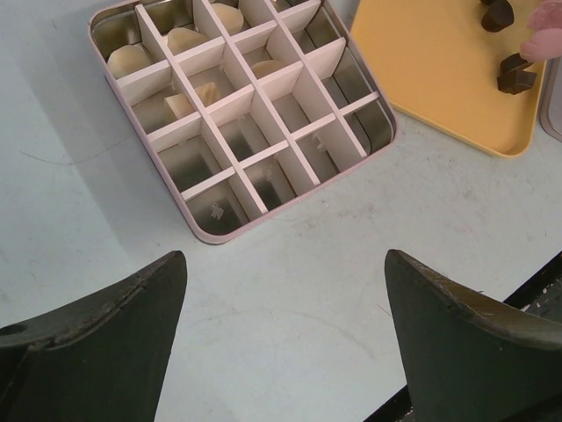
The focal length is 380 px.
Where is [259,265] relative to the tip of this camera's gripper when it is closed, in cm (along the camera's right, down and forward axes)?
(-1.9, 2.7, 16.8)

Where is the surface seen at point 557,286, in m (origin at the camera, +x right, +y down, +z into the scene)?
(0.287, 0.078, 0.381)

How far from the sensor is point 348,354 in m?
0.32

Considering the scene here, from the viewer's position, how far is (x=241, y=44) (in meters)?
0.30

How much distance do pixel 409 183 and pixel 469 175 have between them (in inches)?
2.79

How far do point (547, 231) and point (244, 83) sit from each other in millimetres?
349

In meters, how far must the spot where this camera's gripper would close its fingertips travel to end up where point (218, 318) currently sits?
0.18

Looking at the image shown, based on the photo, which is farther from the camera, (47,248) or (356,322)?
(356,322)

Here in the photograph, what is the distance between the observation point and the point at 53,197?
290 mm

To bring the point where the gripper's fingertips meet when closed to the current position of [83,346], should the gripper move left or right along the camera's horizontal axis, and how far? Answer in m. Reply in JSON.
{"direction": "left", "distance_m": 0.041}

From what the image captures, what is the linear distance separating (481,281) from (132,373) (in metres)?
0.36

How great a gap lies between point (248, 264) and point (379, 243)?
0.12 meters

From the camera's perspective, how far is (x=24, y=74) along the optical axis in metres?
0.30

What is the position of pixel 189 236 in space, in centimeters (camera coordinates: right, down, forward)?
(-7.4, 2.0, 30.8)

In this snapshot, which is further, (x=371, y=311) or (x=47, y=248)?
(x=371, y=311)

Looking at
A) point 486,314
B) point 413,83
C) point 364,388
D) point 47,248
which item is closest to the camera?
point 486,314

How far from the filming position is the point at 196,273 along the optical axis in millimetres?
305

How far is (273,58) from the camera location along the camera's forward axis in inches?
13.21

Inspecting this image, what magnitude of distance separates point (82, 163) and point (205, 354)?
0.18m

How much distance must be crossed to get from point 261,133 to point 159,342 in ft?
0.77

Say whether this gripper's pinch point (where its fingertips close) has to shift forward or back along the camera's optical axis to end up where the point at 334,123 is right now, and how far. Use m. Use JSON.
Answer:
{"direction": "forward", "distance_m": 0.152}

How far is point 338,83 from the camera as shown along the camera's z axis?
351 millimetres

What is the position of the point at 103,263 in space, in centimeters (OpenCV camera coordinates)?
(-13.6, 4.0, 29.0)

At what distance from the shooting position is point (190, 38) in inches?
12.04

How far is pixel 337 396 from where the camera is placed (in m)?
0.32

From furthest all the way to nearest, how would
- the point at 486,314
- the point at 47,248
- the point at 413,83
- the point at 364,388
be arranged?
the point at 413,83 > the point at 364,388 > the point at 47,248 > the point at 486,314

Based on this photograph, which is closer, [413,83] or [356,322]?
[356,322]
